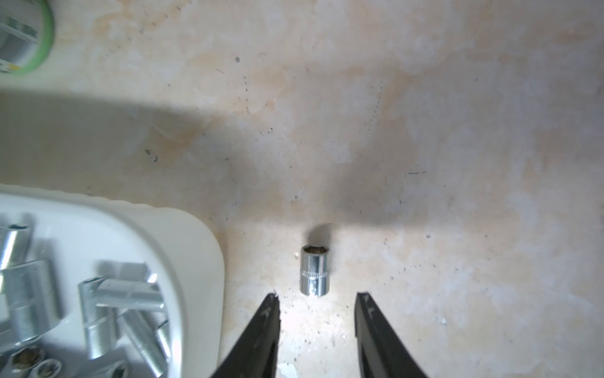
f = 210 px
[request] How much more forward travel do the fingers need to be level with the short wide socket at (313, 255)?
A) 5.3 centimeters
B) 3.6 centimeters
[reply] B
